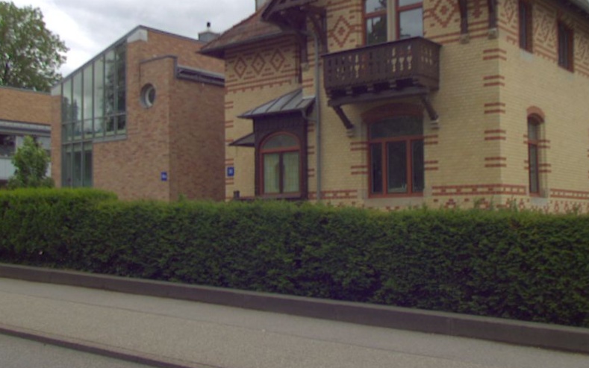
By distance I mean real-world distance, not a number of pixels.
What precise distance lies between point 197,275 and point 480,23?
10270mm

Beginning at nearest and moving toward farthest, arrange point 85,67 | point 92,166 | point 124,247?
point 124,247
point 85,67
point 92,166

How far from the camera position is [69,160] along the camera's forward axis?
31161 mm

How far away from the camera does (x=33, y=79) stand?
67706mm

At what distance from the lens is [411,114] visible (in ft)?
63.5

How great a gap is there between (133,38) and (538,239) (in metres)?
22.3

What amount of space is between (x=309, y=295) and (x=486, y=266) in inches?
101

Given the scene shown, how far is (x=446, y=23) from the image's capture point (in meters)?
18.7

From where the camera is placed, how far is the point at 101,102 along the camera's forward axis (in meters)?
32.8

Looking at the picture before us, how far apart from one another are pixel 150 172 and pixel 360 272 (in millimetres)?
18713

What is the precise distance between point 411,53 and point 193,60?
45.8 feet

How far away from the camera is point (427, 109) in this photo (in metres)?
18.5

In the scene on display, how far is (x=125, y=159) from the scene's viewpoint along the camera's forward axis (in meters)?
28.2

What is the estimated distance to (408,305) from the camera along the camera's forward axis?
9.68 meters

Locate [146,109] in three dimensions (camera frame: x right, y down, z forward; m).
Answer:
(-5.58, -2.74, 27.67)

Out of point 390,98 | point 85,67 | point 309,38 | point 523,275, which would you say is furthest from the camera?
point 85,67

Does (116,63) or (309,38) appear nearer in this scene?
(309,38)

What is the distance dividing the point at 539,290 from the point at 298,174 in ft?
44.6

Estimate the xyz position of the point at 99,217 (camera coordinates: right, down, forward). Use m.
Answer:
(-3.49, 0.59, 13.12)

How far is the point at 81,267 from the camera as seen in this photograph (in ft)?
44.9

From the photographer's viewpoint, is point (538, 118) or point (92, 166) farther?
point (92, 166)

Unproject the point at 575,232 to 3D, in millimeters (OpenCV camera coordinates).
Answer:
(2992, 509, 8196)
